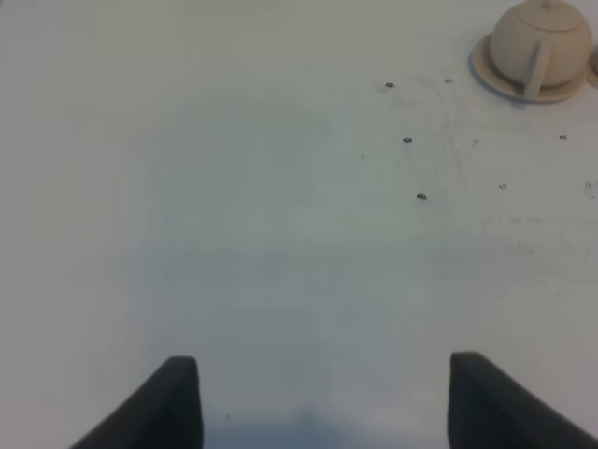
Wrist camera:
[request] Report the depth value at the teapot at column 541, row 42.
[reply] Around 49.4 centimeters.
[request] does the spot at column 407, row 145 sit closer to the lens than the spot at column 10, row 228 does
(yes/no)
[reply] No.
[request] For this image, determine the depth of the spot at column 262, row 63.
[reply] Around 54.5 centimeters.
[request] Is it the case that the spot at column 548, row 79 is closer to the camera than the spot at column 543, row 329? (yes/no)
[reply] No.
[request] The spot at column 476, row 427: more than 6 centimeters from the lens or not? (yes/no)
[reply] Yes.
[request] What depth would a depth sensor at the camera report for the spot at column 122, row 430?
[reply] Around 8.9 centimeters.
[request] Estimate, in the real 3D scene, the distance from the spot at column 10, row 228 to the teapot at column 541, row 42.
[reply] Around 45.5 centimeters.
